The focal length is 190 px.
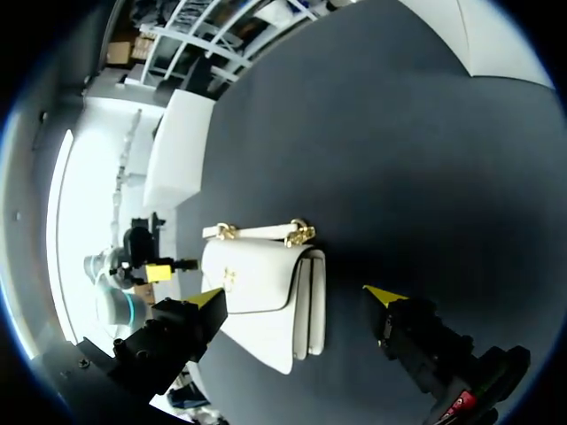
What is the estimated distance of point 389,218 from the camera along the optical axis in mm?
153

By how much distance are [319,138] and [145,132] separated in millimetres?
3324

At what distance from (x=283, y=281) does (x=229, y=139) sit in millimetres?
335

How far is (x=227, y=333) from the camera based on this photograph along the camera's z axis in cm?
21.3

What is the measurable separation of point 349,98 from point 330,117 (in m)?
0.035

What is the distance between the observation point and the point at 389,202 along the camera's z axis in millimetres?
153

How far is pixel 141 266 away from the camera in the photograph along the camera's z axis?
27.2cm

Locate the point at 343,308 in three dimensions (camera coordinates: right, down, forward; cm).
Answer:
(5.2, 9.1, 17.5)

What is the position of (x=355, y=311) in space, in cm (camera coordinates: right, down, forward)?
(6.3, 9.1, 16.6)

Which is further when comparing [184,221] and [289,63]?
[184,221]

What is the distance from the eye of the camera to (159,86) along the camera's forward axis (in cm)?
165.6

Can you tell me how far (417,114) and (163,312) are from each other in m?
0.237

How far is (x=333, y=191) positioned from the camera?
19.4 cm

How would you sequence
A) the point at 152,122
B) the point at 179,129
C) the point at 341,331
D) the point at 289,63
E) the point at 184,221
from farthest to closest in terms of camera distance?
the point at 152,122, the point at 184,221, the point at 179,129, the point at 289,63, the point at 341,331

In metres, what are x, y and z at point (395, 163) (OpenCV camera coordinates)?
(0.094, -0.053, 0.150)

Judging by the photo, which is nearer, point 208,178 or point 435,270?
point 435,270

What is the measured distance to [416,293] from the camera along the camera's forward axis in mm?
128

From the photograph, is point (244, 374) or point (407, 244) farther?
point (244, 374)

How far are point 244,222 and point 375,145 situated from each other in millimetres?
224

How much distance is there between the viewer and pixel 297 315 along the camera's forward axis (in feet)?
0.533

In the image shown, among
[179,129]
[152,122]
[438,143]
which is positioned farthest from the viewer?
[152,122]

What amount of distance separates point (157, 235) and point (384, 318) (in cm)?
191.8

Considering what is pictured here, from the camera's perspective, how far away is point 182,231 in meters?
0.552
